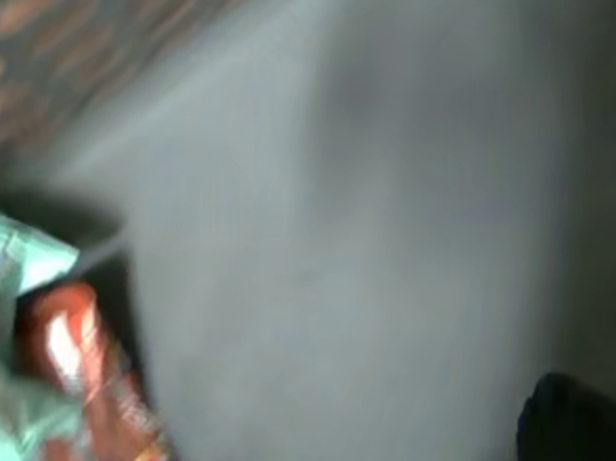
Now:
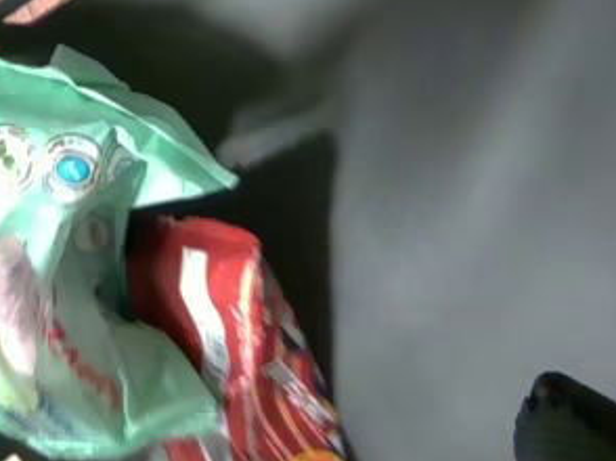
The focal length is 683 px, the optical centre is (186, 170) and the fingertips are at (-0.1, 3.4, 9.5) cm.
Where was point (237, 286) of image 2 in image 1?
[86, 325]
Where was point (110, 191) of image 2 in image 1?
[6, 276]
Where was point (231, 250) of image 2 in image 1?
[80, 303]
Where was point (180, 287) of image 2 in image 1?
[49, 342]
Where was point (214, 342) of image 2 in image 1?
[74, 369]
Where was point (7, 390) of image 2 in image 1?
out of view
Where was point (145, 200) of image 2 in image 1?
[23, 288]
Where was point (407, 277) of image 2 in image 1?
[180, 323]
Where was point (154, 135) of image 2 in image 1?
[29, 241]
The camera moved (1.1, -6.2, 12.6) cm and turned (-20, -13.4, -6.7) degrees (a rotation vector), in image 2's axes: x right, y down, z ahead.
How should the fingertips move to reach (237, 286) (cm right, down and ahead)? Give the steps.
Same point in image 1: (86, 325)
Lens distortion: small
Corrected for the turn = (86, 325) rotated by (20, 13.4, 6.7) degrees = (245, 80)
Disparity in y = 80 − 286 = -206 px
Pixels from centre = 80 − 170 = -90 px
Depth = (focal length × move down − pixels from centre × move ahead) ÷ disparity = (683 × (-6.2) − (-90) × 12.6) ÷ (-206) = (-4234.6 − (-1134)) ÷ (-206) = -3100.6 ÷ (-206) = 15.1 cm
Right of the camera = (x − centre x) × depth ÷ focal length = (237 − 186) × 15.1 ÷ 683 = 1.1 cm
Down from the camera = (y − centre y) × depth ÷ focal length = (286 − 170) × 15.1 ÷ 683 = 2.6 cm
From the fingertips = (right, down, depth) − fingertips = (1.1, 2.6, 15.1) − (-0.1, 3.4, 9.5) = (1.2, -0.8, 5.6) cm
If I closed now, would that point be between the fingertips? no
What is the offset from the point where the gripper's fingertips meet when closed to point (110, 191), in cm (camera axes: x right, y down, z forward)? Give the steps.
Same point in image 1: (6, 276)
Lens distortion: small
Corrected for the turn = (6, 276) rotated by (20, 13.4, 6.7) degrees = (173, 23)
Disparity in y = 23 − 191 = -168 px
Pixels from centre = 23 − 170 = -147 px
Depth = (focal length × move down − pixels from centre × move ahead) ÷ disparity = (683 × (-6.2) − (-147) × 12.6) ÷ (-168) = (-4234.6 − (-1852.2)) ÷ (-168) = -2382.4 ÷ (-168) = 14.2 cm
Right of the camera = (x − centre x) × depth ÷ focal length = (110 − 186) × 14.2 ÷ 683 = -1.6 cm
Down from the camera = (y − centre y) × depth ÷ focal length = (191 − 170) × 14.2 ÷ 683 = 0.4 cm
From the fingertips = (right, down, depth) − fingertips = (-1.6, 0.4, 14.2) − (-0.1, 3.4, 9.5) = (-1.5, -3.0, 4.7) cm
If I closed now, would that point be between the fingertips? no
